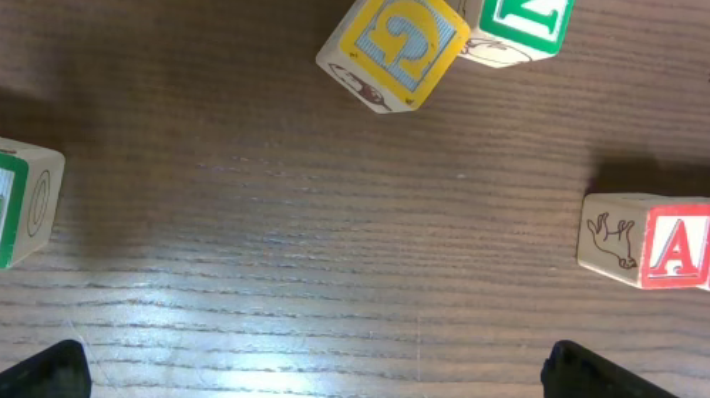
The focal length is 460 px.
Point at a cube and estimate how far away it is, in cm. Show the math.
Pixel: (391, 47)
Endpoints: (351, 7), (439, 79)
Size in the image = √((439 - 351)² + (79 - 7)²) = 114 px
Real size ≈ 3.2 cm
Depth = focal length × real size / size in the image = 460 × 3.2 / 114 = 12.9 cm
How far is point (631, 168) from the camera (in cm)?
18.8
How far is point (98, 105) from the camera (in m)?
0.145
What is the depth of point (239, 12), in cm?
14.9
